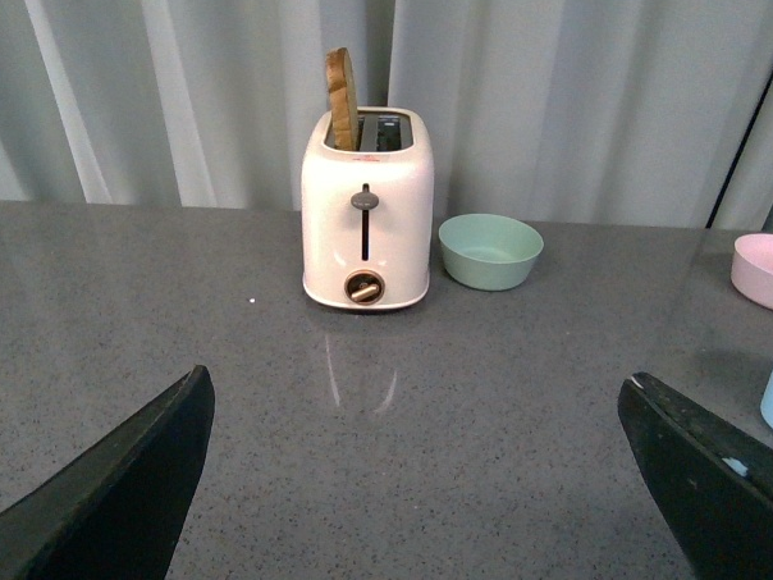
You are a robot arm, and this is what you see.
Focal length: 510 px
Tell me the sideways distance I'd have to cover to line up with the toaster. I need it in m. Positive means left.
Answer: 0.010
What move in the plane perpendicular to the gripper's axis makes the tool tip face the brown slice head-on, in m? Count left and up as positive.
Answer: (0.036, 0.007)
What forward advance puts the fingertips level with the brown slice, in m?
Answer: 0.447
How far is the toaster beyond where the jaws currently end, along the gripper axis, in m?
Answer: 0.337
